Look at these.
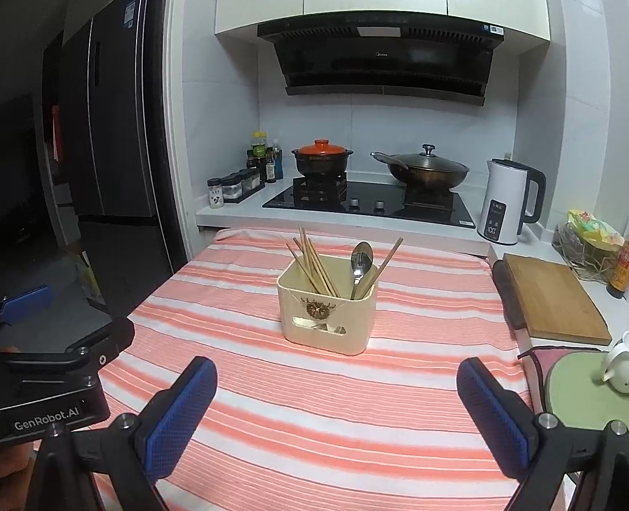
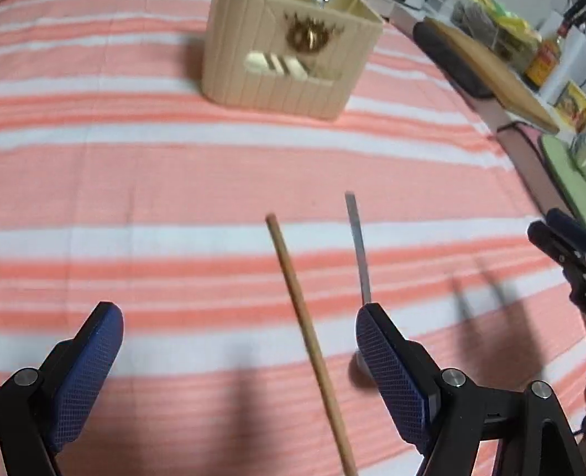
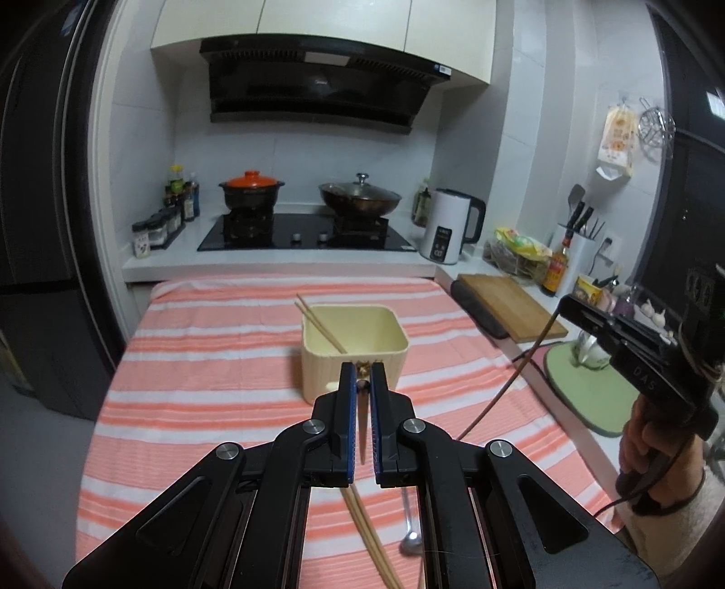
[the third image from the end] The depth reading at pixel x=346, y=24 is 79.3 centimetres.
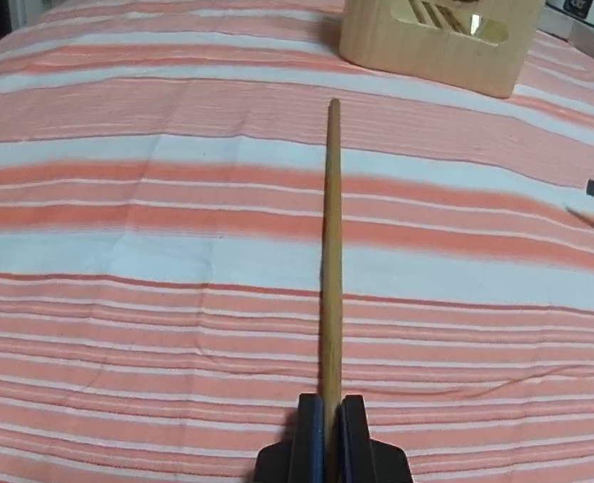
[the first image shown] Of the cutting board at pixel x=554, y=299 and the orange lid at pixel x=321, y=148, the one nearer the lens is the cutting board.
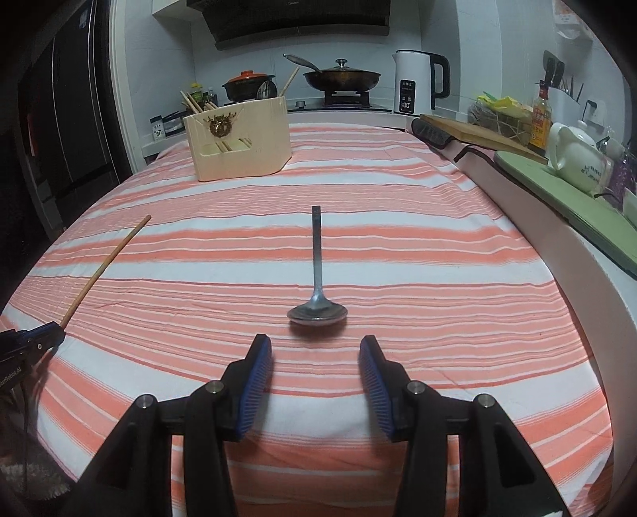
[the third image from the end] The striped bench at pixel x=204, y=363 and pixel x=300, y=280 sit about 37.5 centimetres from each other.
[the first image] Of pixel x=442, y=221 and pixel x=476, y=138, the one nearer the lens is pixel x=442, y=221.
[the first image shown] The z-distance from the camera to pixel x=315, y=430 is 37.1 centimetres.
